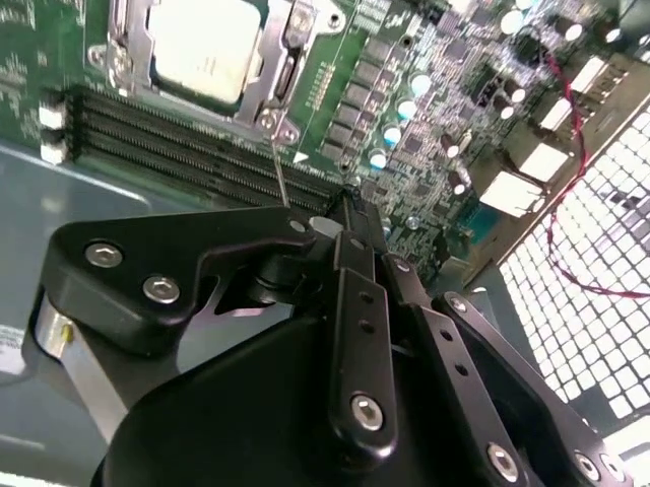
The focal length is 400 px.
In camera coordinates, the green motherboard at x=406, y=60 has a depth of eighteen centimetres.
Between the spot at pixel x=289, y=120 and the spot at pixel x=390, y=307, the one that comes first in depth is the spot at pixel x=390, y=307.
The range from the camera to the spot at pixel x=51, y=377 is eight centimetres.
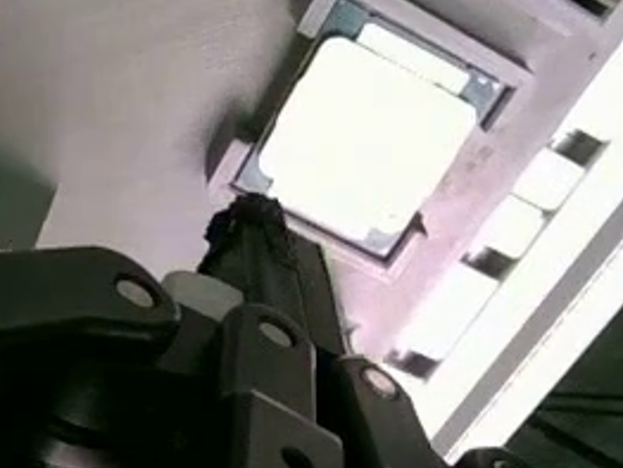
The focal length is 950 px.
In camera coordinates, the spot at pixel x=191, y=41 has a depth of twenty-four centimetres.
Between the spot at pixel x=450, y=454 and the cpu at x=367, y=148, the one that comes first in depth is the cpu at x=367, y=148.
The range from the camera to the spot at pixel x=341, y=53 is twenty-three centimetres.
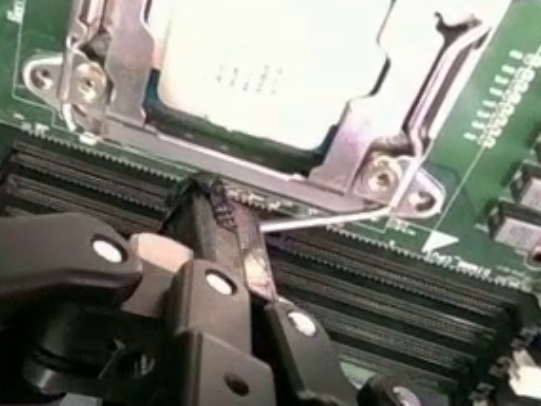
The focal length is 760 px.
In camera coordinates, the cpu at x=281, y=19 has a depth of sixteen centimetres.
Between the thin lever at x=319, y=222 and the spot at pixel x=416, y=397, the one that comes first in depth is the spot at pixel x=416, y=397.
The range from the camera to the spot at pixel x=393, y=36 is sixteen centimetres.
